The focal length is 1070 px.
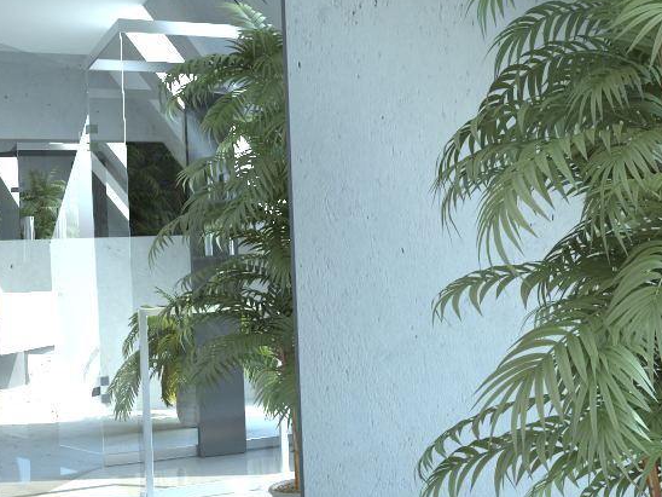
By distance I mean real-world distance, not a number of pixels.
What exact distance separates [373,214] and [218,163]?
1.35 feet

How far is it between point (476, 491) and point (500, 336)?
42cm

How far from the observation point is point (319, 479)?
266 cm

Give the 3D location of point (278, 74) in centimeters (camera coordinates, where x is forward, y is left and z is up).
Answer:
(265, 13, 42)

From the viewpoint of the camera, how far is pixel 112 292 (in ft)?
8.23

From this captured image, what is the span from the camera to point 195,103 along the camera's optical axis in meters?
2.58

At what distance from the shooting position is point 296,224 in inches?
104

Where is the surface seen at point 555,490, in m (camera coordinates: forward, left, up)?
(2.89, -0.62, -0.67)

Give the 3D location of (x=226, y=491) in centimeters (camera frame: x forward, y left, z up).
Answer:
(259, 25, -58)

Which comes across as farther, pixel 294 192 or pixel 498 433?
pixel 498 433

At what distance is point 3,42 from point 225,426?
1.00 metres

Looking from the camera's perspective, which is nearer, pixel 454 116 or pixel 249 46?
pixel 249 46

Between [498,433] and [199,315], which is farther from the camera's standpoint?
[498,433]

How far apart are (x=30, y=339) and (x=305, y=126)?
81 centimetres

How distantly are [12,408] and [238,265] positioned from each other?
0.60 m

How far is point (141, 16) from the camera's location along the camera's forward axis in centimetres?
254

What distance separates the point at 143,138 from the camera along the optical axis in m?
2.54

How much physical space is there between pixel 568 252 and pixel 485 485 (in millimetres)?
1029

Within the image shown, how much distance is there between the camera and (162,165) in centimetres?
255

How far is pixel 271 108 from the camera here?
2.64 metres

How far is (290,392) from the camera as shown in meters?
2.65
